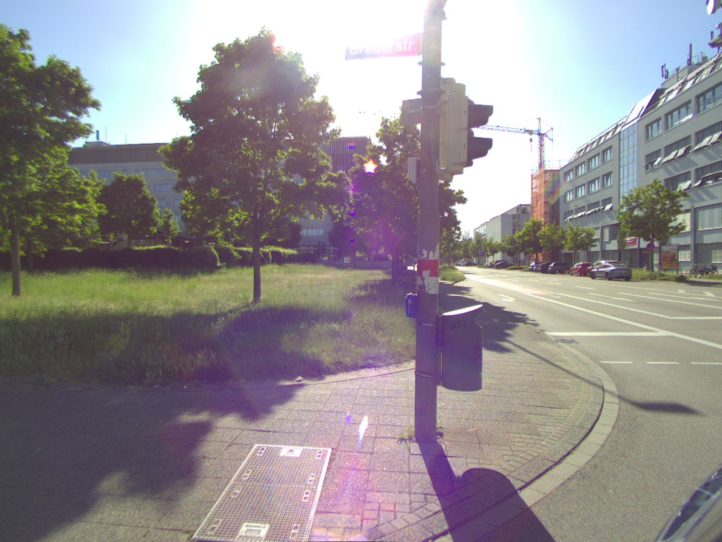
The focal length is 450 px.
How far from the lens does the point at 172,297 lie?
1765cm

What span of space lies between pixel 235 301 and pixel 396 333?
9.83m

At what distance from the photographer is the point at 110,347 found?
266 inches

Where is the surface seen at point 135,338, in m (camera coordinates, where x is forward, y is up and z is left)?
(7.18, -1.05, 3.66)

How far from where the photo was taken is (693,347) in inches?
345

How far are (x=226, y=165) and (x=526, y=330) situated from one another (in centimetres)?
998

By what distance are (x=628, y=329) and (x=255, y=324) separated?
890cm

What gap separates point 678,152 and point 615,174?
607 inches

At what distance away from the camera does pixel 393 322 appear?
9.96m

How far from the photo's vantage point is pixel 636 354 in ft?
26.7

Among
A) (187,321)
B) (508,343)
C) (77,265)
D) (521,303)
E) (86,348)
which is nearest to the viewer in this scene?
(86,348)

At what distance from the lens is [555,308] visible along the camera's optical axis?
15.9 meters

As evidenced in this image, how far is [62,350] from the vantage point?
6.60 m

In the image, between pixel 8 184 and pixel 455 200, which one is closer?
pixel 8 184

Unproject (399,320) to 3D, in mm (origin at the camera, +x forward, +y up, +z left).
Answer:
(9858, -1031, -831)

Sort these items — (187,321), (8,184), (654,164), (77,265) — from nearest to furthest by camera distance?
(187,321)
(8,184)
(77,265)
(654,164)

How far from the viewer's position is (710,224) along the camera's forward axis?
44.0 meters

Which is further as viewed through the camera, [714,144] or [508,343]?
[714,144]

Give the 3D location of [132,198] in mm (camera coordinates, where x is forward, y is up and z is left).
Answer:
(40157, 6360, 20825)

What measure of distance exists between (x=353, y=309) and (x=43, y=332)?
20.7ft

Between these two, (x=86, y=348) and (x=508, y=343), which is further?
(x=508, y=343)

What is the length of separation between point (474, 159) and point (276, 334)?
5.02m

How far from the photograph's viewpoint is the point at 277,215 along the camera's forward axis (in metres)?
15.9
